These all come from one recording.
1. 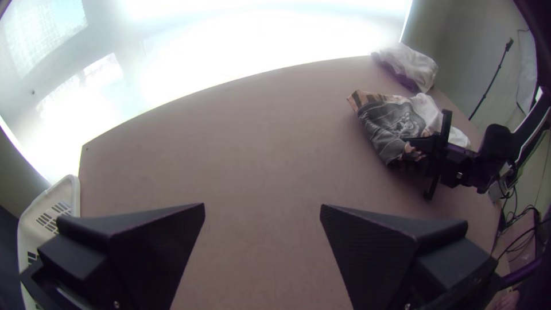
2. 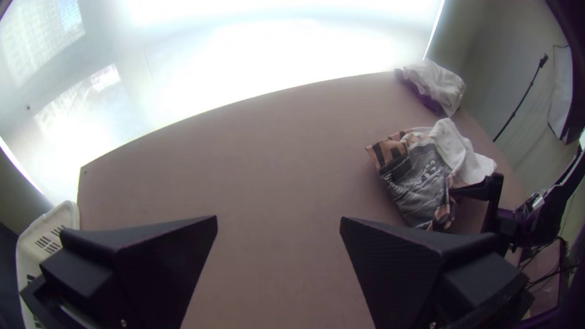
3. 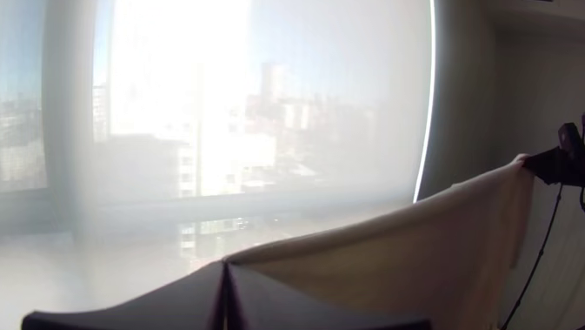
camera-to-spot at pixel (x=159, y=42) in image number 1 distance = 16.1 inches
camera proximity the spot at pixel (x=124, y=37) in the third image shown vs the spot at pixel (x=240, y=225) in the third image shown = the spot at pixel (x=124, y=37) in the third image shown
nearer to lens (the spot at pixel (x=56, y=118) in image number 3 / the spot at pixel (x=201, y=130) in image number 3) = the spot at pixel (x=56, y=118) in image number 3
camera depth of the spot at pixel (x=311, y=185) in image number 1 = 11.8 inches
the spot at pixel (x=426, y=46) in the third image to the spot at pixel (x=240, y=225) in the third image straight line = 40.6 inches
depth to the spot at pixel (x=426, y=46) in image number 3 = 43.7 inches
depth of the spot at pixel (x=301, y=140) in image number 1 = 13.9 inches
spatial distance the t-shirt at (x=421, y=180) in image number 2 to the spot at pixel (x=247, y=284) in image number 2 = 12.5 inches
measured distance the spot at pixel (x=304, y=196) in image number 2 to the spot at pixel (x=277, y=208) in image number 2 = 1.9 inches
